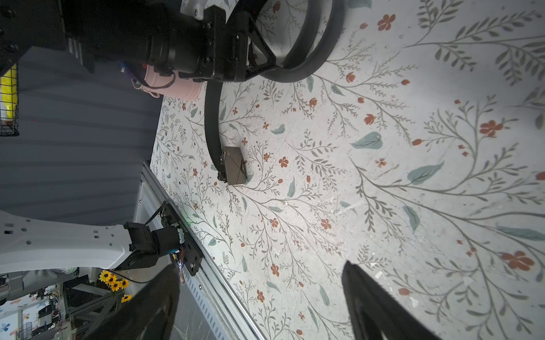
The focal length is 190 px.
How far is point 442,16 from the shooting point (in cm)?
18.6

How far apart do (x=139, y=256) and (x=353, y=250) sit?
0.42m

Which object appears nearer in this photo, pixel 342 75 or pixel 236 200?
pixel 342 75

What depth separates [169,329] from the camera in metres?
0.08

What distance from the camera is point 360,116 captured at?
0.23 m

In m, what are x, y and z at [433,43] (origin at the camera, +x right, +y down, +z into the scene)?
(0.170, -0.115, 0.191)

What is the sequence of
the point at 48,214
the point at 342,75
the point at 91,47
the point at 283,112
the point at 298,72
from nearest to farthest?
the point at 91,47 < the point at 342,75 < the point at 298,72 < the point at 283,112 < the point at 48,214

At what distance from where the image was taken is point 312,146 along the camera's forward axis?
0.28 metres

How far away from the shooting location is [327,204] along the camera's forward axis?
26.3 cm

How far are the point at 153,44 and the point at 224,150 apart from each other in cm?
18.1

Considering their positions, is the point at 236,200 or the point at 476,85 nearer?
the point at 476,85

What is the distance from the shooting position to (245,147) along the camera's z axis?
0.36 metres

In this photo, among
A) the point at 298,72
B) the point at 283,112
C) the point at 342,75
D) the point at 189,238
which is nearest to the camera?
the point at 342,75

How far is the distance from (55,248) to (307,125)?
42.8 centimetres

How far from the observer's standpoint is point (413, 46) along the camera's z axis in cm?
20.1

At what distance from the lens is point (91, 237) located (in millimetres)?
342

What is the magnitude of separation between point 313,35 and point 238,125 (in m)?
0.19

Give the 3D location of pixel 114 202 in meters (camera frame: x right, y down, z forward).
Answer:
(-0.538, 0.122, 0.688)

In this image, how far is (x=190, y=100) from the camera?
467 millimetres

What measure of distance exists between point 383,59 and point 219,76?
0.19m

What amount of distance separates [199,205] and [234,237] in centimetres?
13.0

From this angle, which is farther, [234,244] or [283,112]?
[234,244]

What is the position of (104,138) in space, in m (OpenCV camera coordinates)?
(-0.465, -0.075, 0.556)
